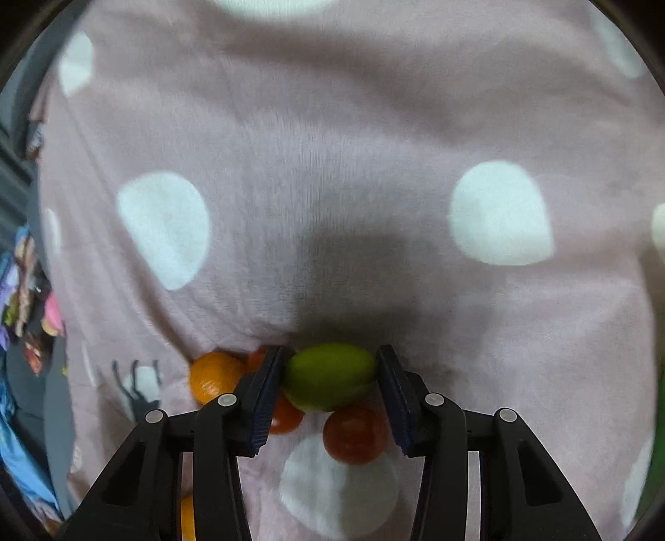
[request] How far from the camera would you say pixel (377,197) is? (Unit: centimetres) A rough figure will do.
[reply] 12 centimetres
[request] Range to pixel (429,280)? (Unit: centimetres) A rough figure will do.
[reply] 11 centimetres
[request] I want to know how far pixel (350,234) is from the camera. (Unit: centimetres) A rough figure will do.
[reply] 12 centimetres
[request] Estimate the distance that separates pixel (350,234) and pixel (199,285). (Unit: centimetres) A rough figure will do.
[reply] 9 centimetres
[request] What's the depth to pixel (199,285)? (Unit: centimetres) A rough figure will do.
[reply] 14 centimetres
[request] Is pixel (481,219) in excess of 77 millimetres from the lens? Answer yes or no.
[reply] yes
